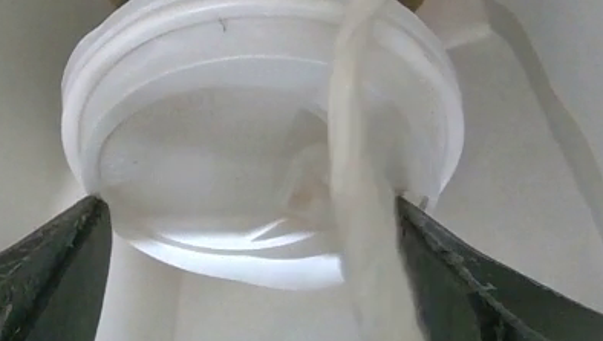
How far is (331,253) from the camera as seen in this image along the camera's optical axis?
14.8 centimetres

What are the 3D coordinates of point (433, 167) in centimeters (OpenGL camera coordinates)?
(2.8, 0.1, -14.6)

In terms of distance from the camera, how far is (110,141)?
0.436ft

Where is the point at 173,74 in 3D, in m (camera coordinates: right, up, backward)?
(-0.025, 0.019, -0.125)

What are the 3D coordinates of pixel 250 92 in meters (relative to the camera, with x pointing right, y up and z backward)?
(-0.010, 0.015, -0.129)

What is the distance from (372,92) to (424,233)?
0.106ft

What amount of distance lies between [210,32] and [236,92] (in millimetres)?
13

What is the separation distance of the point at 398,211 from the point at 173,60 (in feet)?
0.17

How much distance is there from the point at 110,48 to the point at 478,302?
82mm

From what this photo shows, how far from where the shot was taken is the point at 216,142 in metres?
0.14

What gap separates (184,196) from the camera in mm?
139

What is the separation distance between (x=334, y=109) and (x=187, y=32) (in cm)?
3.3

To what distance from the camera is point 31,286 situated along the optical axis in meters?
0.10

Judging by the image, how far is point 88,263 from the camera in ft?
0.41

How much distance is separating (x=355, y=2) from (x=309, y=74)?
17 mm

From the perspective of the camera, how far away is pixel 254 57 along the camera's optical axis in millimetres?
124

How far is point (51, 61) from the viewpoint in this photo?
0.24 m

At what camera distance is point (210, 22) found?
12.4cm
